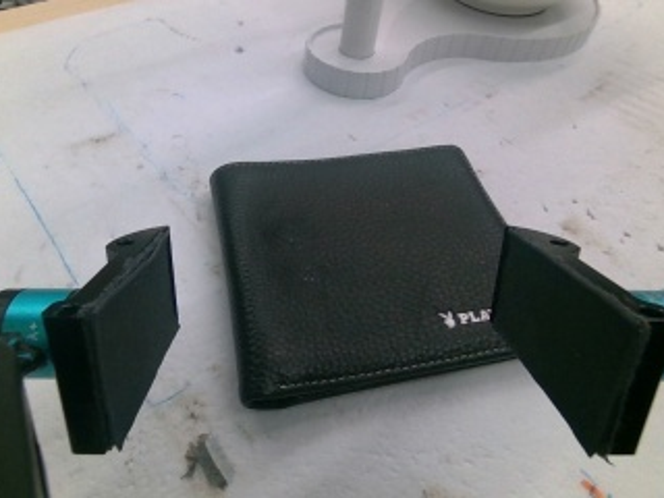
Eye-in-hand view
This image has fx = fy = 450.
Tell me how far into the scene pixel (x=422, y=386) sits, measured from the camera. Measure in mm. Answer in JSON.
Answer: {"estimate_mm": 154}
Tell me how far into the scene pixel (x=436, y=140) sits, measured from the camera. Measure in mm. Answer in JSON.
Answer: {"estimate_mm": 237}
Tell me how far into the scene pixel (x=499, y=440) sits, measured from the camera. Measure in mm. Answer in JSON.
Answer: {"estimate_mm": 146}
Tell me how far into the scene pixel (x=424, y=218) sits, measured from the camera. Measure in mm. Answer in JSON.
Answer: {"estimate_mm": 182}
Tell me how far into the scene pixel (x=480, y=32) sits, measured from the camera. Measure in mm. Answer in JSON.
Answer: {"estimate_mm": 288}
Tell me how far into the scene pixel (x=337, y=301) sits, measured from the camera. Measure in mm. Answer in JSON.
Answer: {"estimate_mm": 154}
